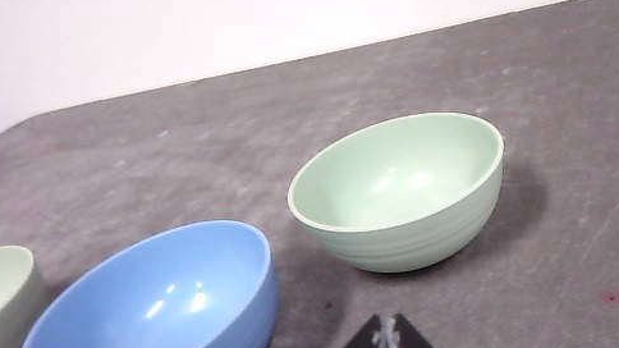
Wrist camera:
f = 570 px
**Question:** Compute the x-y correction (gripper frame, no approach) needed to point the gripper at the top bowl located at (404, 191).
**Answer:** In the gripper's own frame, pointing the fingers straight at the top bowl located at (404, 191) calls for a shift of 1.3 cm to the right and 5.9 cm down.

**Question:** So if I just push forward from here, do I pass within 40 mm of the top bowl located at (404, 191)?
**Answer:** No

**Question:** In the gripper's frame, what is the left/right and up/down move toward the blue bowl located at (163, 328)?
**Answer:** You'd move 13.7 cm to the left and 11.8 cm down.

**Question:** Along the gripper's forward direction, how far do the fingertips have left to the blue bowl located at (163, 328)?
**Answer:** Roughly 19.1 cm ahead of the tips.

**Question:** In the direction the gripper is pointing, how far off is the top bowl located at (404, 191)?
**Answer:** Estimated 27.6 cm.

